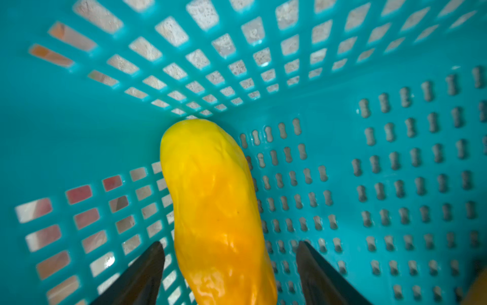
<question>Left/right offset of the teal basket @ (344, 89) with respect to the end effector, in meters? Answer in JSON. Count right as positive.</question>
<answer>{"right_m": 0.064}</answer>
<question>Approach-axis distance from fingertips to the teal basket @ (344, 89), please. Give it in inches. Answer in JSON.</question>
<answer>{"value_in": 1.7}</answer>
